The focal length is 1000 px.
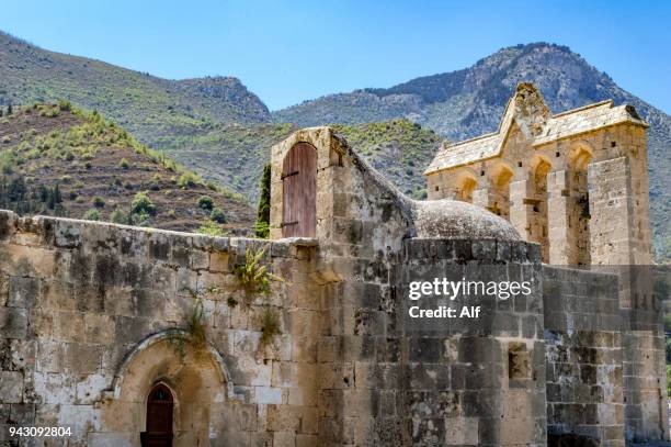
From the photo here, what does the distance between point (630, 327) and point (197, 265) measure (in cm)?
1242

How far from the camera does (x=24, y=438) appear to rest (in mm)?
10867

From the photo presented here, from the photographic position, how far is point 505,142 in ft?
74.3

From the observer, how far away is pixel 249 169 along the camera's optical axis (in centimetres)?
7506

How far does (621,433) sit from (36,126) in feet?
174

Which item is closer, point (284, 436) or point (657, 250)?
point (284, 436)

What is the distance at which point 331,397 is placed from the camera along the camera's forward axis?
13.0 m

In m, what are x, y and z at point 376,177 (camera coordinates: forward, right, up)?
(13.50, 0.56, 0.62)

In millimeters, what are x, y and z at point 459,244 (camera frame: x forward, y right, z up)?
(13273, 1660, -278)

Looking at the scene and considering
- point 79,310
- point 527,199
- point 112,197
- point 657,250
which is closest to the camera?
point 79,310

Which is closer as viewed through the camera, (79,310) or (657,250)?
(79,310)

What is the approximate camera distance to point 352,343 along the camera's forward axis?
12.9 meters

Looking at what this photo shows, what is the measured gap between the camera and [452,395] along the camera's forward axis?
12.8m

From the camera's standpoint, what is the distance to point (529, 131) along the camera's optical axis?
73.7ft

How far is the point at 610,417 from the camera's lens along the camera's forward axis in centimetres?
1597

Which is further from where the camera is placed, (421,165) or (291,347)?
(421,165)

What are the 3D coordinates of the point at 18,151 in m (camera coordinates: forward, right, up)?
(59.62, -19.02, 4.34)

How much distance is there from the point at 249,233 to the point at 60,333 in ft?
117

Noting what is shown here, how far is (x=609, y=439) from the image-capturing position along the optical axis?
52.1ft

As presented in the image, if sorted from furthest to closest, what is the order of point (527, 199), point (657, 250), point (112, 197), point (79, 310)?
point (657, 250), point (112, 197), point (527, 199), point (79, 310)

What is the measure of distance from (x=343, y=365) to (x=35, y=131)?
53167mm

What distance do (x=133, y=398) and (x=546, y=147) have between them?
12994 millimetres

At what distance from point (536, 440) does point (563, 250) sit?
9.34 m
